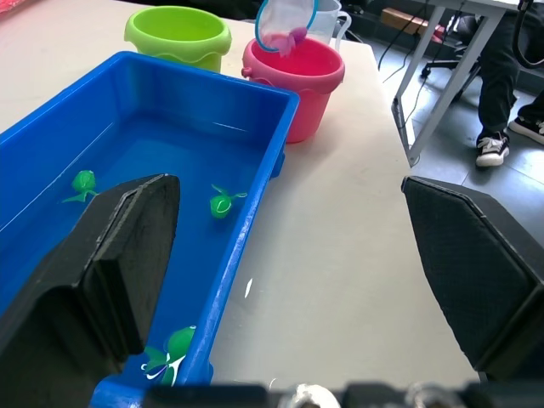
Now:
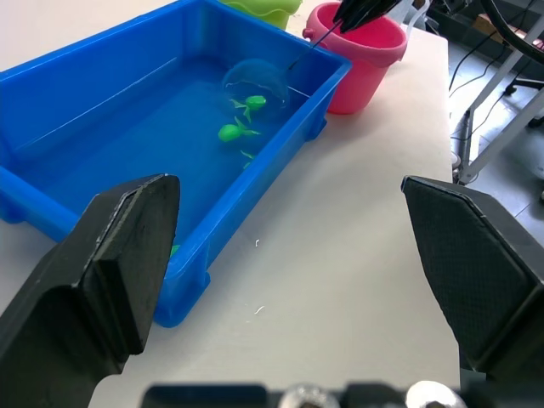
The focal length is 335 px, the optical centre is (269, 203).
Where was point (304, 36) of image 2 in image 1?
[244, 75]
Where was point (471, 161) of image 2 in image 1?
[410, 145]
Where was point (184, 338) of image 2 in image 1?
out of view
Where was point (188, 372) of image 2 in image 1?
out of view
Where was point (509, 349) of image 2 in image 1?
on the gripper
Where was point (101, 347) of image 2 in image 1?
on the gripper
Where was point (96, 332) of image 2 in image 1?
on the gripper
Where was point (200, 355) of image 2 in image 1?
out of view
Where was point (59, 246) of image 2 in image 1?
on the gripper
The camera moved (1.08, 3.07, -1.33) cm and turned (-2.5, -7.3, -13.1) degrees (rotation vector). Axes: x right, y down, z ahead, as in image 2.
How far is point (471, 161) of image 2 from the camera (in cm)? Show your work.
In image 1: (410, 145)
Lens distortion: small
Without the rotation = (410, 145) rotated by (2.5, 7.3, 13.1) degrees = (476, 167)
Shift in y = 167 - 161 = 6 px, too small to triangulate
Estimated depth ≈ 153.3 cm
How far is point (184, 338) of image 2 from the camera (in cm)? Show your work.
In image 1: out of view, so can't triangulate
Estimated depth ≈ 18.4 cm
